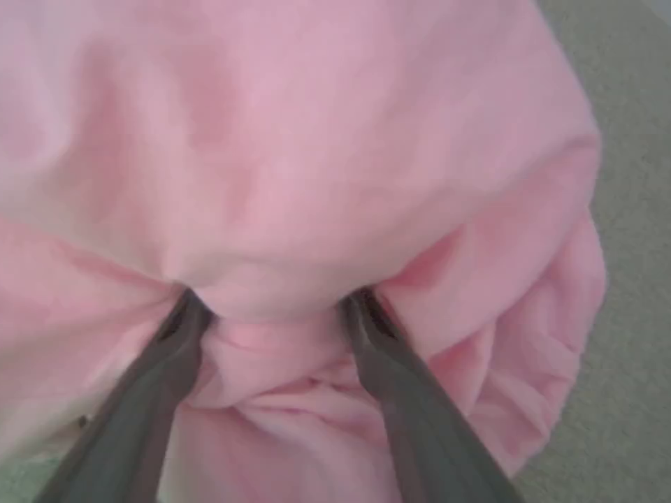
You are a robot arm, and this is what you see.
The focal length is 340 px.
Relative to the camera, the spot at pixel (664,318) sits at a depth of 16.2 cm.
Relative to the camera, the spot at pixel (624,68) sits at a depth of 20.3 cm.
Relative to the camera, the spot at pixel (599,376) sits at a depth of 14.6 cm.
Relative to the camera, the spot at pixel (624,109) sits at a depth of 19.3 cm.
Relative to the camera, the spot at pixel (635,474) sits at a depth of 14.2 cm.
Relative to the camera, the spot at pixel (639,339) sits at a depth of 15.5 cm.
